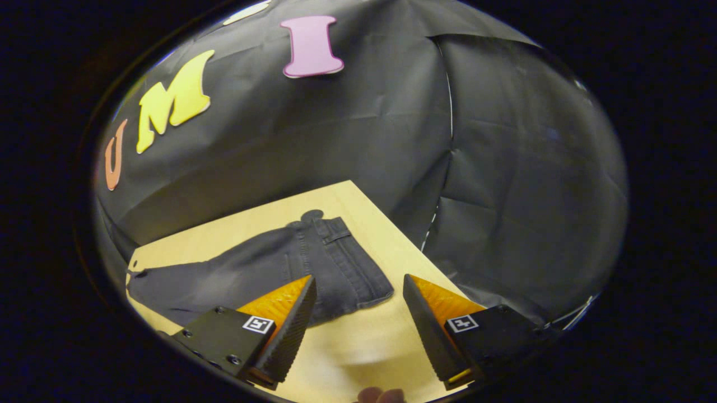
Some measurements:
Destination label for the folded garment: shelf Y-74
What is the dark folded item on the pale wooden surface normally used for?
Wearing on the legs
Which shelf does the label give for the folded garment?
Y-74
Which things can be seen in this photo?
A folded pair of dark trousers on a pale wooden surface, two gripper fingers, three coloured letters and a black backdrop.
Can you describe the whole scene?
A gripper with two orange and black fingers reaches towards a pair of dark trousers folded on a pale wooden surface. Behind it hangs a creased black backdrop with orange, yellow and pink letters on it. The view is round, with black corners, as through a fisheye lens.
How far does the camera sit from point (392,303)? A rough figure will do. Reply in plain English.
18 centimetres or so.
